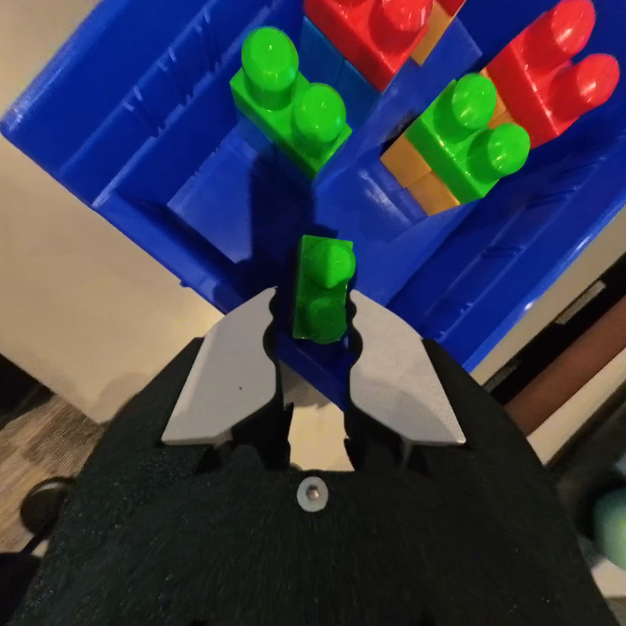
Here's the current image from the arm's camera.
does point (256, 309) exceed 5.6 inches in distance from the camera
no
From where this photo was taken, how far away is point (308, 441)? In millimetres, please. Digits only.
244
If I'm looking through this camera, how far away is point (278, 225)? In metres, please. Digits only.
0.208
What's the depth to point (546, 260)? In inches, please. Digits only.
5.6
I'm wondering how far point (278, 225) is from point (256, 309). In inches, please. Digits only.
4.7
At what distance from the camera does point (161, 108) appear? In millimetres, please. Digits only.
134
